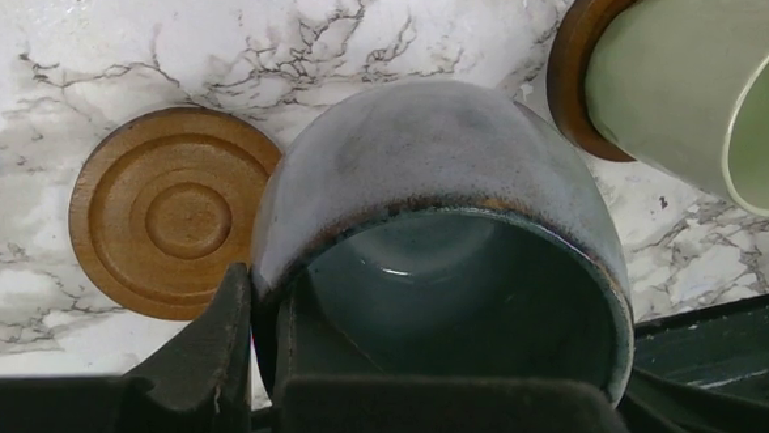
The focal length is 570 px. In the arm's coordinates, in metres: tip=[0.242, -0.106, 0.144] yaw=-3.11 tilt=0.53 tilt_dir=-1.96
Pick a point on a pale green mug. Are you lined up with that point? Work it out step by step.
Pale green mug: at (718, 76)
Where the gripper would land: (220, 147)
Offset right in the image ≈ 0.177 m
Offset up in the image ≈ 0.039 m
Image right, in the arm's axes = (cos(yaw), sin(yaw)) = (cos(-3.11), sin(-3.11)) = (-1.000, -0.032)
Image up, in the arm's axes = (-sin(yaw), cos(yaw)) = (0.032, -1.000)
Move = offset right * image right + offset up * image up = 0.177 * (-1.000, -0.032) + 0.039 * (0.032, -1.000) = (-0.176, -0.045) m
Target = tip + move = (0.242, -0.106) + (-0.176, -0.045) = (0.066, -0.151) m
Distance to move = sqrt((-0.176)^2 + (-0.045)^2) = 0.182 m
Lined up (within 0.02 m)? 0.182 >= 0.02, so no
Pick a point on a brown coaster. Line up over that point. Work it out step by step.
Brown coaster: at (175, 174)
Where the gripper would land: (220, 147)
Offset right in the image ≈ -0.021 m
Offset up in the image ≈ -0.012 m
Image right, in the arm's axes = (cos(yaw), sin(yaw)) = (cos(-3.11), sin(-3.11)) = (-1.000, -0.032)
Image up, in the arm's axes = (-sin(yaw), cos(yaw)) = (0.032, -1.000)
Move = offset right * image right + offset up * image up = -0.021 * (-1.000, -0.032) + (-0.012) * (0.032, -1.000) = (0.021, 0.013) m
Target = tip + move = (0.242, -0.106) + (0.021, 0.013) = (0.263, -0.093) m
Distance to move = sqrt(0.021^2 + 0.013^2) = 0.025 m
Lined up before the move (within 0.02 m)? 0.025 >= 0.02, so no
